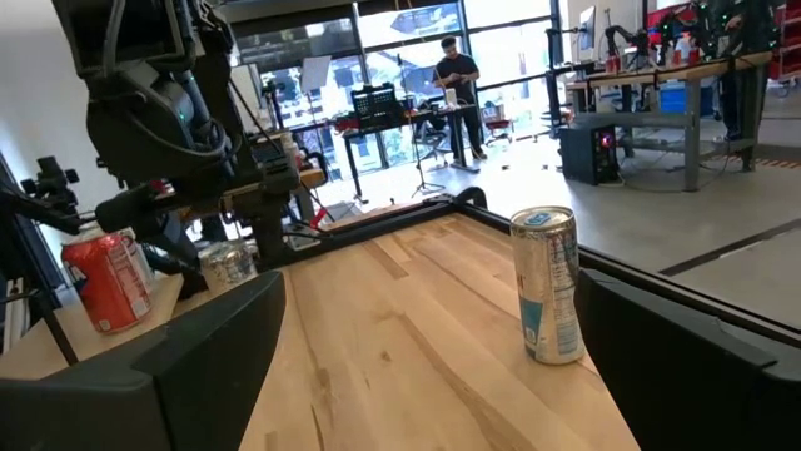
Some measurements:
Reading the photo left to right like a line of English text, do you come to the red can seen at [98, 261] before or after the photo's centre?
before
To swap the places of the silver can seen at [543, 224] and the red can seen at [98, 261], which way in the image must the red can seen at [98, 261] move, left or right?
right
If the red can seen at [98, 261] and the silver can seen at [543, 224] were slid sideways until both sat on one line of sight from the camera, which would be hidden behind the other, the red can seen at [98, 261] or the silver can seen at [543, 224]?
the red can
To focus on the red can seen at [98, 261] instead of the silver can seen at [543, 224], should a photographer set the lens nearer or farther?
farther
